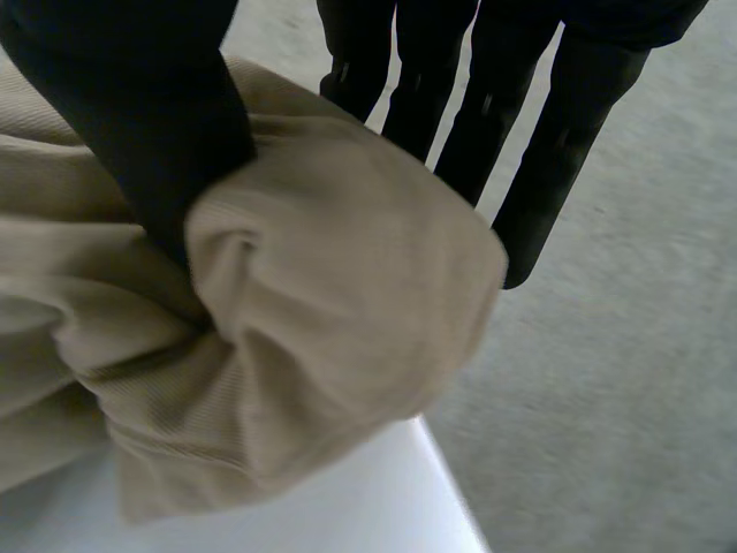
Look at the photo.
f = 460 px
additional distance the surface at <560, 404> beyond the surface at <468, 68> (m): 0.165
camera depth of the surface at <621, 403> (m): 0.669
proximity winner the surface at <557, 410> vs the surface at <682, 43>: surface at <682, 43>
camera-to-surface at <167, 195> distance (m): 0.074
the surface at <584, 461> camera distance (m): 0.691
